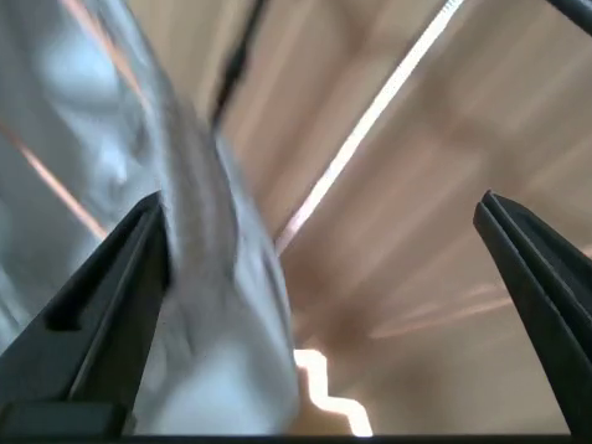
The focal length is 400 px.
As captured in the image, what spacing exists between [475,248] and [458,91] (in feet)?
0.898

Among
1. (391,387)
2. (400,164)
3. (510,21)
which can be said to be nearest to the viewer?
(510,21)

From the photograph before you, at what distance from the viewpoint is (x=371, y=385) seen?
105.4 cm

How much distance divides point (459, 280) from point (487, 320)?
0.094 m

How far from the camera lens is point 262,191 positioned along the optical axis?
3.038 feet

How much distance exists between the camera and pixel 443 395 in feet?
2.984

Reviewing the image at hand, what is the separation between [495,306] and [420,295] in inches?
5.64

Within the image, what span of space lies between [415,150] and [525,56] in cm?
20.4

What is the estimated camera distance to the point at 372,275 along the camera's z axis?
2.792 feet

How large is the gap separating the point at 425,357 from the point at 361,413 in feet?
1.164

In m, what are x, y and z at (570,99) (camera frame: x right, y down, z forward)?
(0.341, -0.152, 0.485)

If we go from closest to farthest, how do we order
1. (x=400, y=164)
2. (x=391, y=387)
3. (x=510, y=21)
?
(x=510, y=21)
(x=400, y=164)
(x=391, y=387)

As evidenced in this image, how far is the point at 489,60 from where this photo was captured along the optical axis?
1.689 feet

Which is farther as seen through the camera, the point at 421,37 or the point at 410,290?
the point at 410,290

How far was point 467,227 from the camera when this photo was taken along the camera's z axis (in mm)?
668

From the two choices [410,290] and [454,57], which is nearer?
[454,57]

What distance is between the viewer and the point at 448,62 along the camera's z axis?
1.791 ft

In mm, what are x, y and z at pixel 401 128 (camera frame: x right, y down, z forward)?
(170, -150, 639)

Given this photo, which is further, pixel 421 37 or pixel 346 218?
pixel 346 218

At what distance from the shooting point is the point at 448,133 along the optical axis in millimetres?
599

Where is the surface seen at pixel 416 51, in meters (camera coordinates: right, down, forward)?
(0.172, -0.243, 0.565)

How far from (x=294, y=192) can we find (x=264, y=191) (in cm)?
8.9

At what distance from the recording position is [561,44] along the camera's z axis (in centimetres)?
46.2
